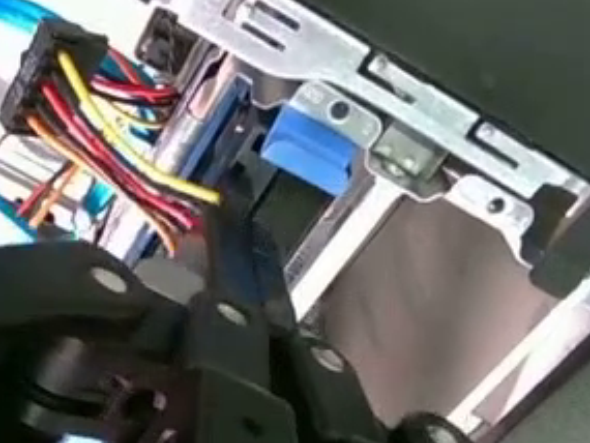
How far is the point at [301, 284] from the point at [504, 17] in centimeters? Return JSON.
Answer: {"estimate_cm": 7}
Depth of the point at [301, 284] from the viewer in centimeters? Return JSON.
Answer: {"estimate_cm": 18}
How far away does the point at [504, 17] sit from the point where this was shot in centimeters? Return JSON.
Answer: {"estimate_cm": 13}
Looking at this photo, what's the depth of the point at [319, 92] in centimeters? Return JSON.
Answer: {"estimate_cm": 15}
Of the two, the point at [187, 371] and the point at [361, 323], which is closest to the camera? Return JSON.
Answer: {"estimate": "point at [187, 371]"}
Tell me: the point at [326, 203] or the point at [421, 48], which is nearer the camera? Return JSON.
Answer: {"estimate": "point at [421, 48]"}
